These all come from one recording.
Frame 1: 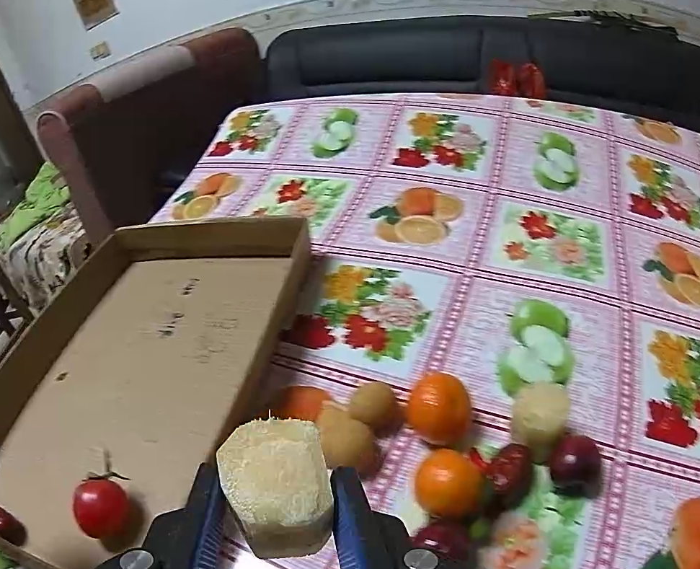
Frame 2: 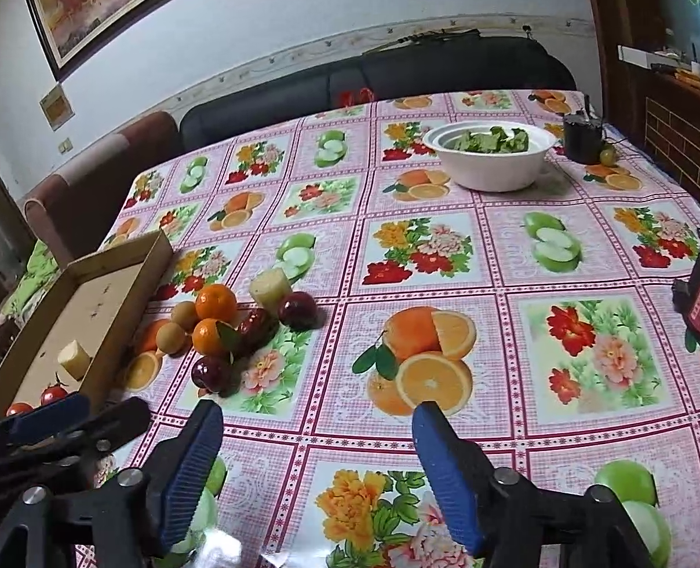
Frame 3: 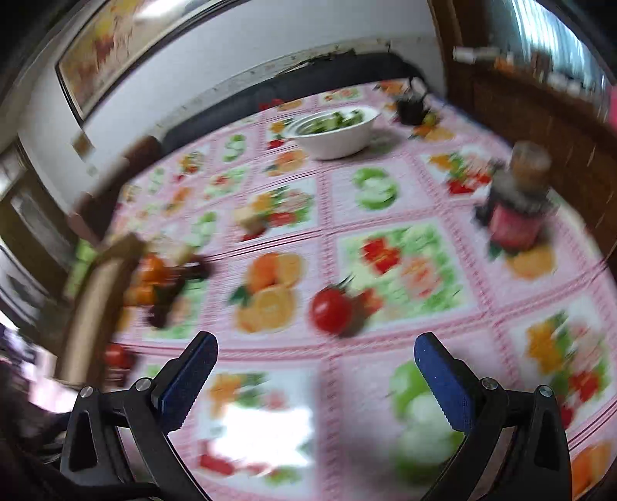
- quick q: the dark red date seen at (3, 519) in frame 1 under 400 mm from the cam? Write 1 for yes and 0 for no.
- 1
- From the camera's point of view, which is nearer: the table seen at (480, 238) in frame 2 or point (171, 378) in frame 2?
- Point (171, 378) in frame 2
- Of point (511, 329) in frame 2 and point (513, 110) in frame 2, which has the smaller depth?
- Point (511, 329) in frame 2
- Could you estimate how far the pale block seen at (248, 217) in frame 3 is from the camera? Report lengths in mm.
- 261 mm
